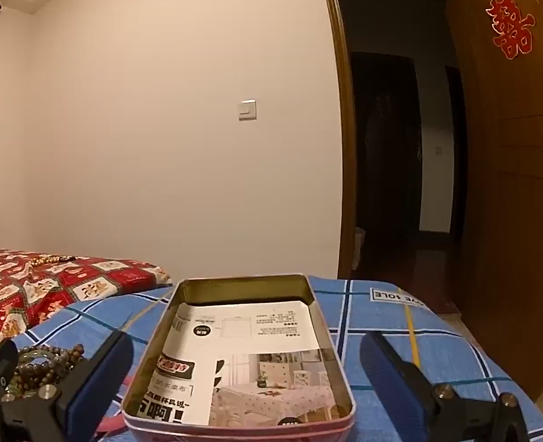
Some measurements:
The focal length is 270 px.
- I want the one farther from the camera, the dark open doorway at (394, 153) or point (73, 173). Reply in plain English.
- Of the dark open doorway at (394, 153) and point (73, 173), the more remote from the camera is the dark open doorway at (394, 153).
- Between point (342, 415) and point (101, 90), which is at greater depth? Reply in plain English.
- Out of point (342, 415) and point (101, 90), the one further from the camera is point (101, 90).
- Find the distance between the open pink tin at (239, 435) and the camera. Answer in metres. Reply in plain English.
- The depth of the open pink tin at (239, 435) is 0.12 meters.
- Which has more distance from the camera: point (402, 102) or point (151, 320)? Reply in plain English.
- Of point (151, 320) and point (402, 102), the more distant from the viewpoint is point (402, 102).
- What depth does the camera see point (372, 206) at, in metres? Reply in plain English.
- Point (372, 206) appears at a camera distance of 2.79 meters.
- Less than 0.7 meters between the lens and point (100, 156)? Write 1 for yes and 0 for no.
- 0
